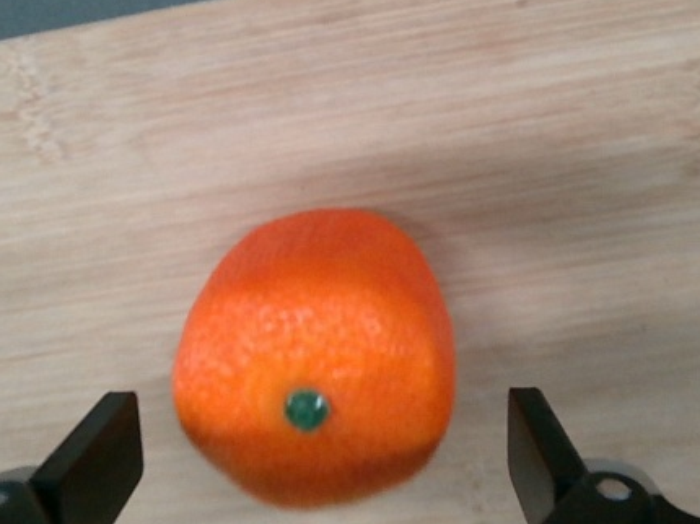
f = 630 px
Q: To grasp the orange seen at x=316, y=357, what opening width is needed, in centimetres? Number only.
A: 6.3
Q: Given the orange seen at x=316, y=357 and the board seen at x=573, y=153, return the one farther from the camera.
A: board
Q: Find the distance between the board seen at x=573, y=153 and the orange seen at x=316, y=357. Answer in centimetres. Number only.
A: 9.0
